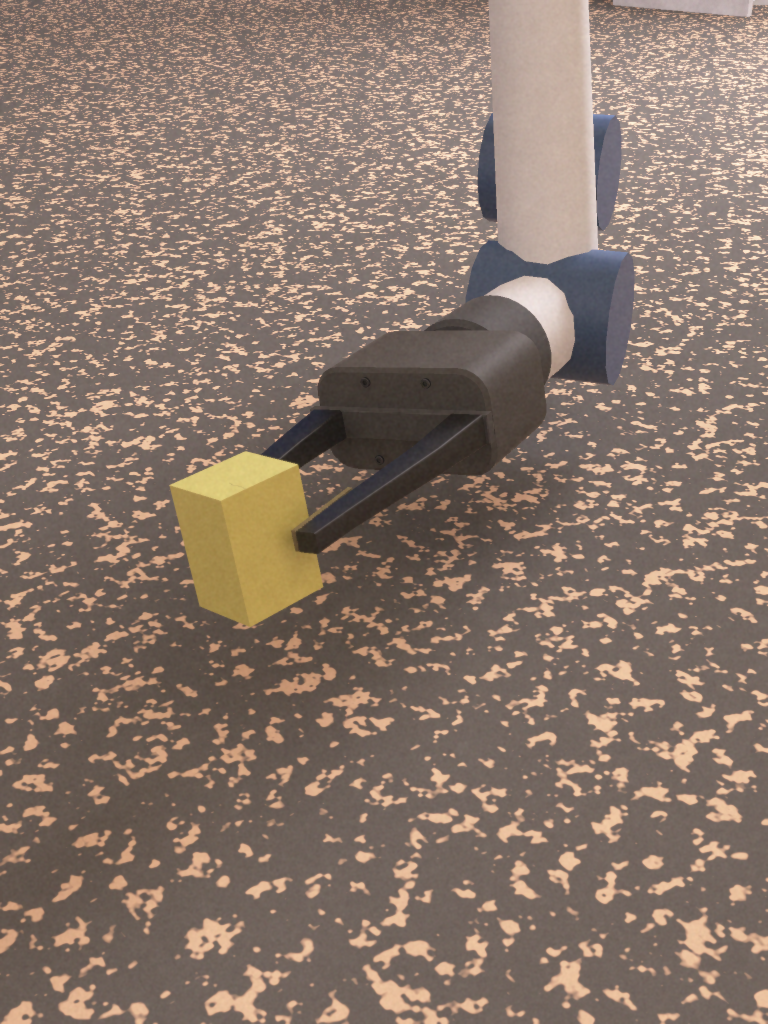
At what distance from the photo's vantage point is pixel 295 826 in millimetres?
503

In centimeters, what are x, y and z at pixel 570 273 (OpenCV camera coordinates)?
(10.6, -13.5, 73.3)

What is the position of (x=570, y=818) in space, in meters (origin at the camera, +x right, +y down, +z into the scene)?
(0.073, 0.119, 0.503)

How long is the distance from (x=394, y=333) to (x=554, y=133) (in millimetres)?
165

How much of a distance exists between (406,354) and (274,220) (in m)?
0.643

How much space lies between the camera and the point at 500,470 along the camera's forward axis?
2.514ft

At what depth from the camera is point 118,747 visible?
548mm

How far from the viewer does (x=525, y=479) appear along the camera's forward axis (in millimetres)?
755

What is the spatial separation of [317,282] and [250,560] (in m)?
0.601

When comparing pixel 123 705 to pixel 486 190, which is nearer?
pixel 123 705

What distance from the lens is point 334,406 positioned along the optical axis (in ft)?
2.131

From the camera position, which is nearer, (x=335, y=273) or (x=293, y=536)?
(x=293, y=536)

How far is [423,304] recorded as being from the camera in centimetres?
102.3

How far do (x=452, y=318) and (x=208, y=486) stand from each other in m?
0.209

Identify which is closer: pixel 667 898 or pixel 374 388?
pixel 667 898

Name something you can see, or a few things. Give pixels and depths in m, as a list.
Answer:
- block (245, 536): 0.510 m

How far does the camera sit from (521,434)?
63.7 cm

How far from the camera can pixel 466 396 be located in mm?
608
